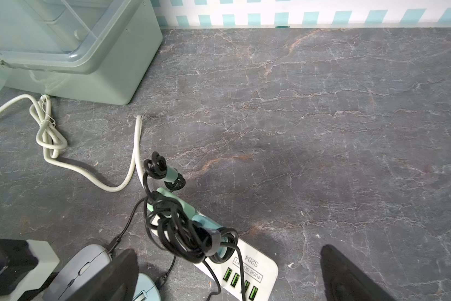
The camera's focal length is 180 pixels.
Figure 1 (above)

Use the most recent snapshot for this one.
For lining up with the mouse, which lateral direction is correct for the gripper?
left
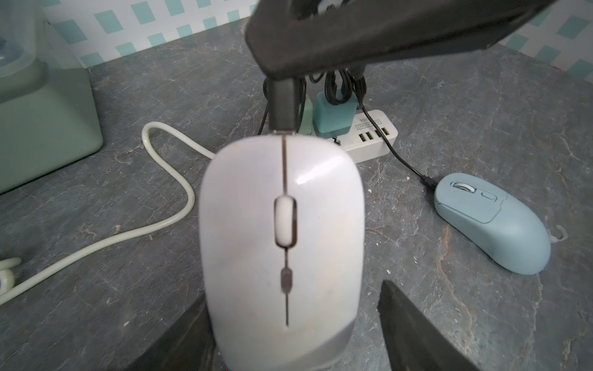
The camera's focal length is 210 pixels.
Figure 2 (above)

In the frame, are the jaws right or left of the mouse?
left
